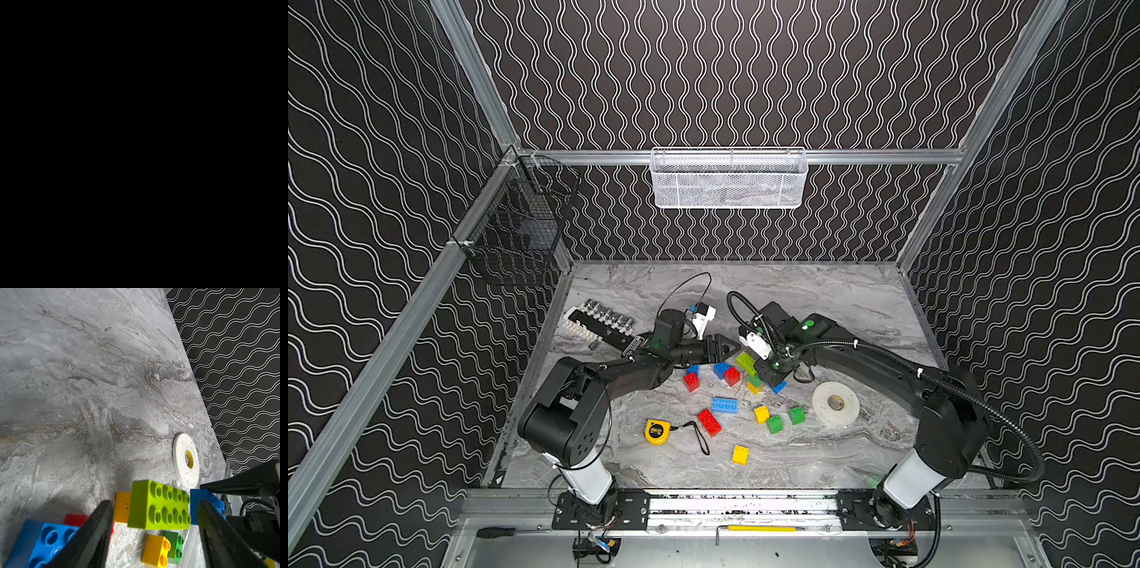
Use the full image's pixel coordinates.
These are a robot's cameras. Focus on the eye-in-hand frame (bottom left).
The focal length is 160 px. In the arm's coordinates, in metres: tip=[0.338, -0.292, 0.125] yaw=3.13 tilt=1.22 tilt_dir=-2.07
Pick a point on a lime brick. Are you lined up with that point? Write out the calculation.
Lime brick: pixel (159, 506)
Going straight down, the gripper lands at: (67, 511)
Offset right in the image ≈ 0.028 m
Offset up in the image ≈ 0.003 m
Image right, in the arm's axes = (cos(yaw), sin(yaw)) = (cos(3.13), sin(3.13)) = (-1.000, 0.012)
Image up, in the arm's axes = (-sin(yaw), cos(yaw)) = (-0.012, -1.000)
Move = offset right × image right + offset up × image up = 0.028 × (-1.000, 0.012) + 0.003 × (-0.012, -1.000) = (-0.028, -0.003) m
Target = tip + move = (0.338, -0.292) + (-0.028, -0.003) = (0.310, -0.295) m
Length of the move = √((-0.028)² + (-0.003)²) = 0.028 m
Lined up (within 0.02 m)? 0.028 ≥ 0.02, so no
